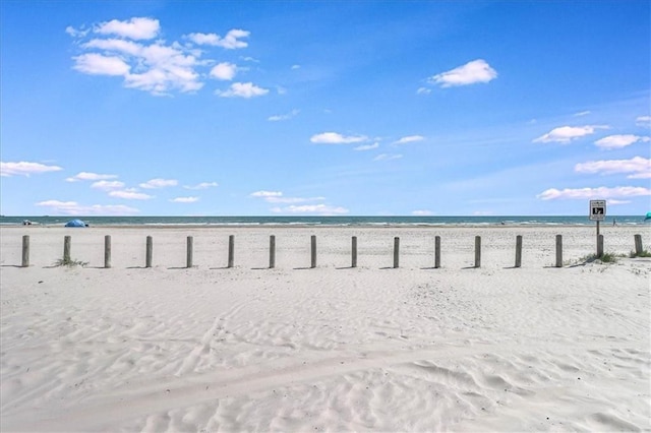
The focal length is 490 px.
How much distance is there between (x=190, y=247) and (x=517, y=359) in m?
12.4

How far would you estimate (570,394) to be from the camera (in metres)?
5.71

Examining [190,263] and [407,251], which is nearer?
[190,263]

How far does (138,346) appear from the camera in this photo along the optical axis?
7668 mm

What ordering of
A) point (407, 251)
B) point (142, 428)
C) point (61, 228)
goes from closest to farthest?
point (142, 428) → point (407, 251) → point (61, 228)

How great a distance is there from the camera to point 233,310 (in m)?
10.0

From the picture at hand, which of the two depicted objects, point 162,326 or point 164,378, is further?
point 162,326

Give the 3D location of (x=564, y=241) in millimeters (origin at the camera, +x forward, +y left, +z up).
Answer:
(30984, -15059, -1573)

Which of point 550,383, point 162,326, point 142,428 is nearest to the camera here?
point 142,428

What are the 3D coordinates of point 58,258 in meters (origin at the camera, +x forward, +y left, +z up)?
(19.72, 10.73, -1.70)

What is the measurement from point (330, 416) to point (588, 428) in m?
2.58

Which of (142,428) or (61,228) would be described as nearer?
(142,428)

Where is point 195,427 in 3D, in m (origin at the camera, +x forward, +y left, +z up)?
(5.07, 1.34, -2.18)

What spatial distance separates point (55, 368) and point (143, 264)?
11524mm

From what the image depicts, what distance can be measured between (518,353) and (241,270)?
10.4 meters

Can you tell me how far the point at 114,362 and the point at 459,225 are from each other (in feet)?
182

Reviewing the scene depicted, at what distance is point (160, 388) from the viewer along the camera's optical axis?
603cm

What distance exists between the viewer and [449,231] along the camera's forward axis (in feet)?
139

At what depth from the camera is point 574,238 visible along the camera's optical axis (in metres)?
33.6

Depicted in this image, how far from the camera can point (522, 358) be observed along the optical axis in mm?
6902

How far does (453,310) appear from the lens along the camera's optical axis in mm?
10000

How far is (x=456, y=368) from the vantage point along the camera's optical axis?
6.49m

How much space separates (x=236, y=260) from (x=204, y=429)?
580 inches
